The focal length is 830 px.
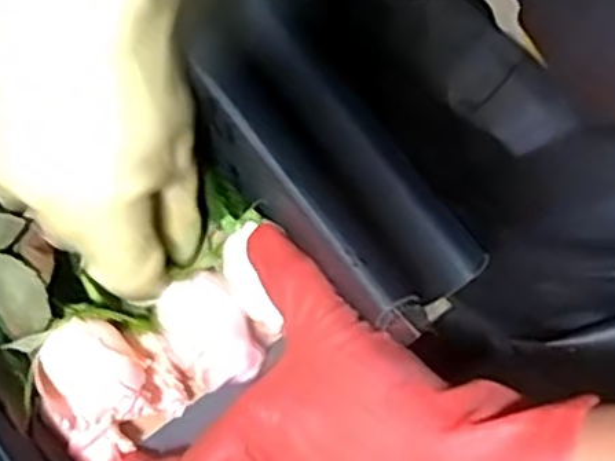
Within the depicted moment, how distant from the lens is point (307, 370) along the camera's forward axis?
0.335 metres

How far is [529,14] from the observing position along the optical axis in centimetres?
23.4

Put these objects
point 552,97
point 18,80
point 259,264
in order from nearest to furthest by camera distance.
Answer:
point 18,80 → point 552,97 → point 259,264

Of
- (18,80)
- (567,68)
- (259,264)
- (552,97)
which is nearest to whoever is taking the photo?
(567,68)

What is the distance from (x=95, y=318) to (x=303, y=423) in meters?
0.095

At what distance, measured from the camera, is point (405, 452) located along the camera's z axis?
311 millimetres

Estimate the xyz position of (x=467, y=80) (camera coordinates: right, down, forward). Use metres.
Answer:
(0.062, -0.058, 0.332)

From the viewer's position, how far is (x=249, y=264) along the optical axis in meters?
0.372

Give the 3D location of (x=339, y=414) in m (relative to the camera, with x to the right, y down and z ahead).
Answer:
(0.012, 0.073, 0.324)

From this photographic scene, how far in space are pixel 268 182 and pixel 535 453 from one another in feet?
0.541

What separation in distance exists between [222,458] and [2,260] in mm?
124

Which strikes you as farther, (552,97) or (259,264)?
(259,264)

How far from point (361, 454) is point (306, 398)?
0.103 ft

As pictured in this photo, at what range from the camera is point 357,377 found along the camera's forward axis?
1.074ft

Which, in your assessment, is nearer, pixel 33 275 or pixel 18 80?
pixel 18 80

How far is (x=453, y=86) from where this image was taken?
13.15 inches

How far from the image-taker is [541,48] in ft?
0.778

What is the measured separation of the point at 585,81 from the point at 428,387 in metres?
0.137

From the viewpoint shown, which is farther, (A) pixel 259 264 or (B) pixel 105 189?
(A) pixel 259 264

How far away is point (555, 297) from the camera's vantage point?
42.9 cm

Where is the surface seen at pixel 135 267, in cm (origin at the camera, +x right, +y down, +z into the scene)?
(-7.0, 1.5, 33.5)

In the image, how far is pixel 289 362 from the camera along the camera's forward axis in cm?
34.4
